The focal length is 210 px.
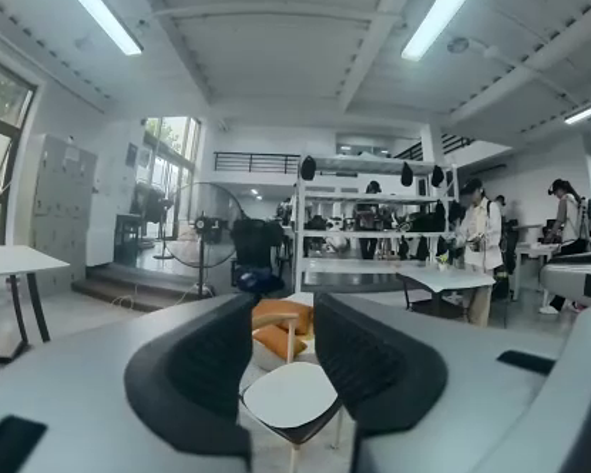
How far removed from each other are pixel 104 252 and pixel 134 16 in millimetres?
3245

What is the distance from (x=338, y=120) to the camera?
9.677 ft

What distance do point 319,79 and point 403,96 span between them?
1.340 meters

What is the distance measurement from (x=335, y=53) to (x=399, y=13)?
2.954 ft

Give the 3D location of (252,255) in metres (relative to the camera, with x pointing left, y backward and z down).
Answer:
(0.555, -2.842, 0.261)

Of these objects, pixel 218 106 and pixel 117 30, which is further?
pixel 218 106

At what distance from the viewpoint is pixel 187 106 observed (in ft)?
8.690

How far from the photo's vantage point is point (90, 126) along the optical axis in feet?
7.561

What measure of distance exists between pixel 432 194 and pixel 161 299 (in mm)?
4057

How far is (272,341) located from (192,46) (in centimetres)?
296.7

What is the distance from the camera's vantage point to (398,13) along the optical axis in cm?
107.4

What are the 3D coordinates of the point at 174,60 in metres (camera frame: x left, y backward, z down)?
(1.462, -1.801, -2.031)

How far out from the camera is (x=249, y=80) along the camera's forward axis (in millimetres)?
2354

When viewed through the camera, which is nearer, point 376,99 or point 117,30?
point 117,30

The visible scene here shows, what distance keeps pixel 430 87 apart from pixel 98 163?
5210mm

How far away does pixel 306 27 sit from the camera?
146.5cm

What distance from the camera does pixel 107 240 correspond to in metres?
2.785

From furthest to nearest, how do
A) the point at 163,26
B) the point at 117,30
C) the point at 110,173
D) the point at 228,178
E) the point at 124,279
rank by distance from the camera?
the point at 228,178, the point at 110,173, the point at 124,279, the point at 163,26, the point at 117,30

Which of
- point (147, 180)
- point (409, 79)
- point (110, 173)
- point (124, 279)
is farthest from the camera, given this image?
point (147, 180)

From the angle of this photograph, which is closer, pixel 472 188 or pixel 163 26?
pixel 163 26

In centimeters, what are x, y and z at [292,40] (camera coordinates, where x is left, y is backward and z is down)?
(0.5, -164.7, -198.6)

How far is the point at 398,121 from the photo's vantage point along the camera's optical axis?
2.922 metres

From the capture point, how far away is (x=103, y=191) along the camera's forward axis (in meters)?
2.573
